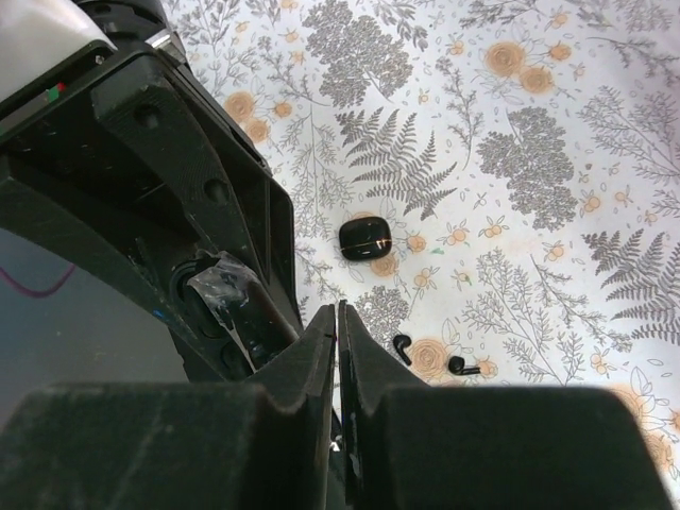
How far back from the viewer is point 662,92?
1.338ft

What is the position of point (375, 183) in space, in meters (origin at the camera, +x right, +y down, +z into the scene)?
(0.038, -0.082, 0.450)

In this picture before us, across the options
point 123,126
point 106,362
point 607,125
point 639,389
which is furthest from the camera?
point 106,362

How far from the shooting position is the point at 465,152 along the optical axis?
17.17 inches

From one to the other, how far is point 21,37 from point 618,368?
46.3 centimetres

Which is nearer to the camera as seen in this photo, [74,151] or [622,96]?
[74,151]

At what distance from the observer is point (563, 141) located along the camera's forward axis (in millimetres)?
419

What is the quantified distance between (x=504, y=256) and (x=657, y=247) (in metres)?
0.138

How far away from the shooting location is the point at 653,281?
15.13 inches

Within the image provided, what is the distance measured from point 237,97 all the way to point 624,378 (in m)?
0.503

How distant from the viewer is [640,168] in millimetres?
401

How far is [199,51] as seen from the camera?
0.519 meters

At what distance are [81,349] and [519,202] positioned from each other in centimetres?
51.8

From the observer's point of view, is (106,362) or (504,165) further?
(106,362)

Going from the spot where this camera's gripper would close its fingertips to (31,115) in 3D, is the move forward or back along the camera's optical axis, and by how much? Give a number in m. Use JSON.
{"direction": "back", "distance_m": 0.025}

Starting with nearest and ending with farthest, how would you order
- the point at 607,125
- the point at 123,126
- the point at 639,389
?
1. the point at 123,126
2. the point at 639,389
3. the point at 607,125

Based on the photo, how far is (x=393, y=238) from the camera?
43.7cm

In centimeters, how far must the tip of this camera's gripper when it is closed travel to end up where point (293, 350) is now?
5.1

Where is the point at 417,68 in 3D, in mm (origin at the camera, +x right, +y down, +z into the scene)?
(85, -212, 461)

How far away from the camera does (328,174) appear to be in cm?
46.1

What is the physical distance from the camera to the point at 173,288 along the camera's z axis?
160 mm

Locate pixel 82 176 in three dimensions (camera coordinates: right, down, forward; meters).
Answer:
(-0.091, -0.029, 0.146)

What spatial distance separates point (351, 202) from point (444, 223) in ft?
0.332

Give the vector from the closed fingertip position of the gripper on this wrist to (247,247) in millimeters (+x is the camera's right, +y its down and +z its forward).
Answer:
(-34, -24, 8)

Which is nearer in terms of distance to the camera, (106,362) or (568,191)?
(568,191)

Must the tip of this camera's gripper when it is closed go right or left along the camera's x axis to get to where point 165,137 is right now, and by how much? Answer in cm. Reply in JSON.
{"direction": "left", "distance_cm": 5.3}

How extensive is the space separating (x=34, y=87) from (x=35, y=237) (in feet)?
0.158
